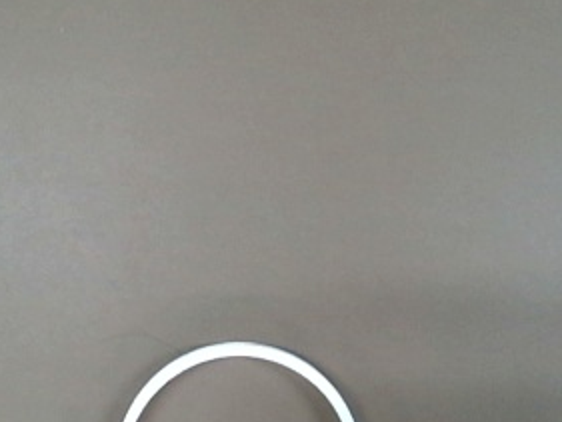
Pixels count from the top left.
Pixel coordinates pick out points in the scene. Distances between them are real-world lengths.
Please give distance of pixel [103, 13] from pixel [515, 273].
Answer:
The distance is about 13.0 inches.
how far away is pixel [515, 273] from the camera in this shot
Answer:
21.1 inches from the camera.
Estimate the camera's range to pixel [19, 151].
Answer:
It's 20.4 inches away.
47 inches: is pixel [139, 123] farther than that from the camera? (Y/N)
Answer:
N
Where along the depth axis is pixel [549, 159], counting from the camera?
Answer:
The depth is 21.4 inches.
